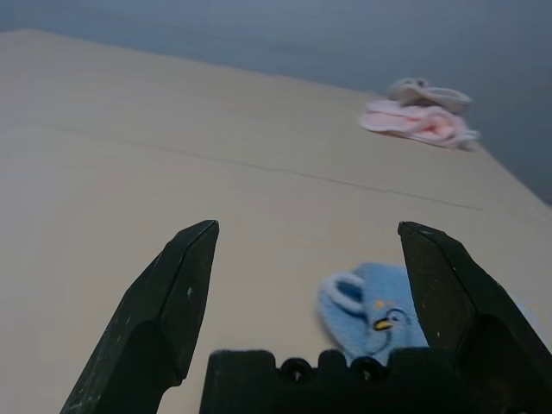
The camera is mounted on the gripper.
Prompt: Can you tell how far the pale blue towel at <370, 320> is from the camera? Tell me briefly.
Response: Maybe 0.202 metres.

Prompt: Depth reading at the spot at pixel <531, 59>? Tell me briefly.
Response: 0.894 metres, roughly.

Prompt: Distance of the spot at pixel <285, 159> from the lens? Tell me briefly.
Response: I'd say 0.469 metres.

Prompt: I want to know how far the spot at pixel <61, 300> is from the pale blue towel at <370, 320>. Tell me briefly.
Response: About 0.195 metres apart.

